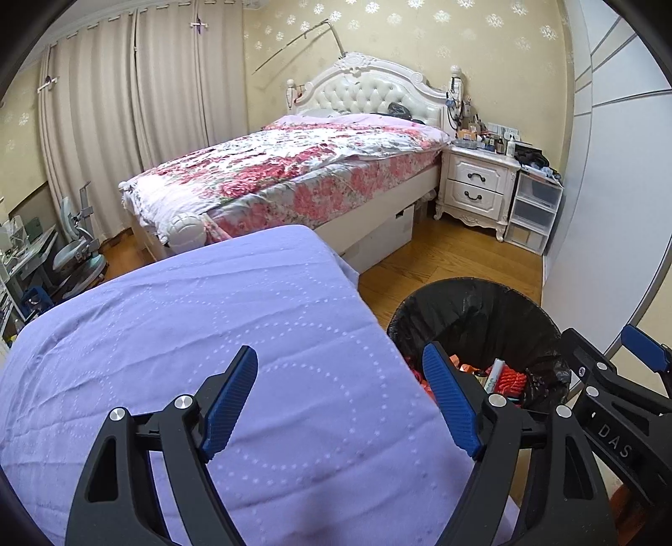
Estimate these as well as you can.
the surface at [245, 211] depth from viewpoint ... 619 millimetres
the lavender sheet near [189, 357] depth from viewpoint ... 208 millimetres
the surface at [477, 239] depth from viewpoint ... 1573 millimetres
